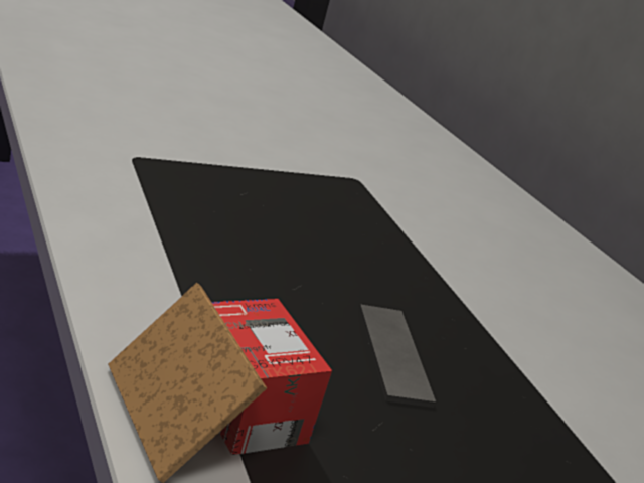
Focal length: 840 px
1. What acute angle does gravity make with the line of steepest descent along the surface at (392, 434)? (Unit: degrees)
90
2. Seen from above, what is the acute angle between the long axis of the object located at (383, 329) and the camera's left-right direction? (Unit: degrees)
83
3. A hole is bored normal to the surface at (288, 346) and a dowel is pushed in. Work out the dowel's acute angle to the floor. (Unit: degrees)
90
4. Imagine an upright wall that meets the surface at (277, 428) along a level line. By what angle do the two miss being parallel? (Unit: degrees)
0
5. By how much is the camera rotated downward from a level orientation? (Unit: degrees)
26
